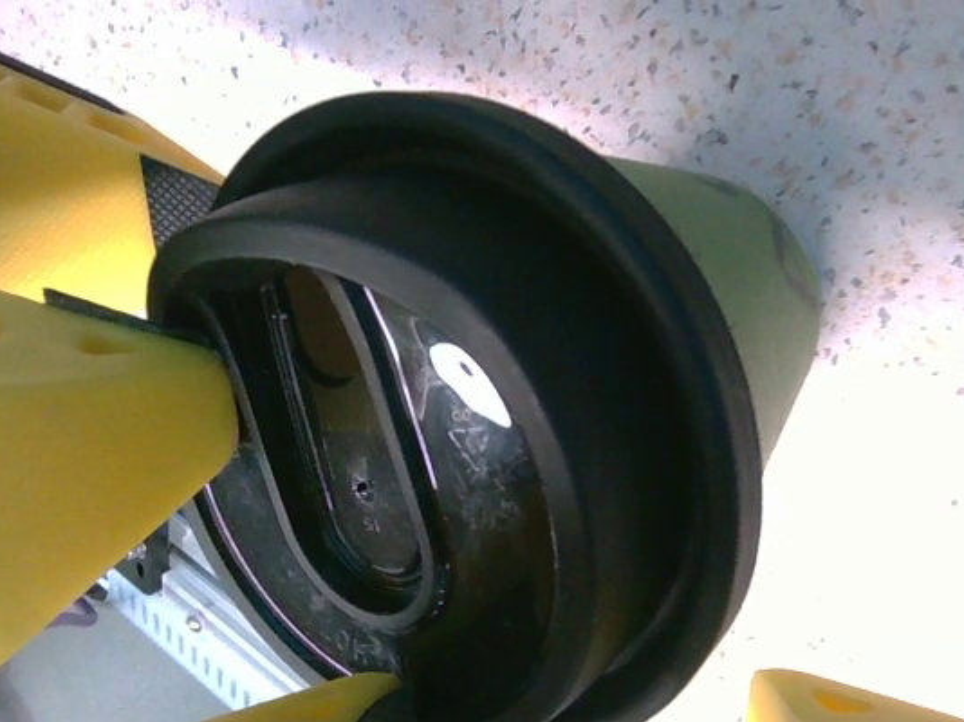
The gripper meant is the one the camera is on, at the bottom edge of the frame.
fingertip-to-lid at 616,453 distance: 42 millimetres
